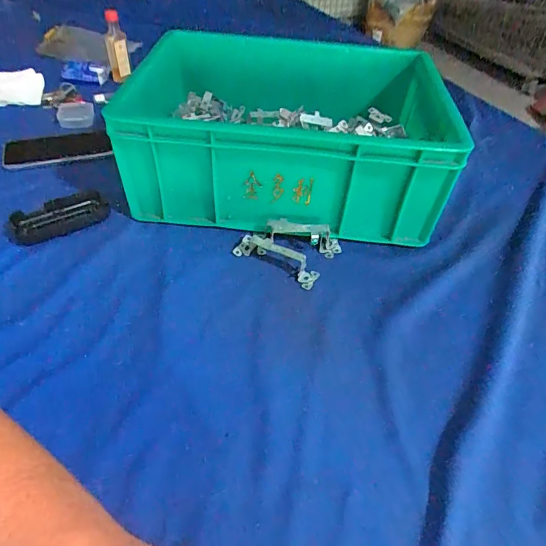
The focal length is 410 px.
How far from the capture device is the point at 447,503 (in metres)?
0.318

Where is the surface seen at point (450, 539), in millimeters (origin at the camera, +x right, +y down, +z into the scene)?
(129, 195, 301)

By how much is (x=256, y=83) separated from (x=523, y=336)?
557 mm

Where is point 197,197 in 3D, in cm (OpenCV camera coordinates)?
(-9.4, -9.4, 51.7)

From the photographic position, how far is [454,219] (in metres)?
0.578

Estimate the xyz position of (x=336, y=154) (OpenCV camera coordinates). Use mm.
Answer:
(69, -128, 448)

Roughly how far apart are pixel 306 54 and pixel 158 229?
0.369 meters

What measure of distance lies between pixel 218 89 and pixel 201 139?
319mm

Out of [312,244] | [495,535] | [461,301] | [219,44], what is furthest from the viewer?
[219,44]

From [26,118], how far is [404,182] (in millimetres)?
626

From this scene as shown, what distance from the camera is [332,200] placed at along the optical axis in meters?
0.498

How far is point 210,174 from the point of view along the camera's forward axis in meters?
0.493

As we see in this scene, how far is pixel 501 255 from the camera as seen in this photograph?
52.7cm

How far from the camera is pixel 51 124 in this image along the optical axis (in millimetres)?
677

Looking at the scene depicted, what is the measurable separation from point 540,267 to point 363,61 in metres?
0.401

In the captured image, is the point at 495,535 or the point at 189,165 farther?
the point at 189,165

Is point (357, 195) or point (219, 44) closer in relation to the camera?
point (357, 195)

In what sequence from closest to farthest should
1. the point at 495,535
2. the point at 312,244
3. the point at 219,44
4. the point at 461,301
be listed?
the point at 495,535, the point at 461,301, the point at 312,244, the point at 219,44

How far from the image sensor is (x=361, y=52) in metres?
0.643

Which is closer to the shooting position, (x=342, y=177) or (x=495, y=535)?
(x=495, y=535)

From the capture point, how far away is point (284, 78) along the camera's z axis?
69.2 cm

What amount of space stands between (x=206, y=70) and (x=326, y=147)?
1.112ft

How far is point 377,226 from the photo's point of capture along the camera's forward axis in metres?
0.517
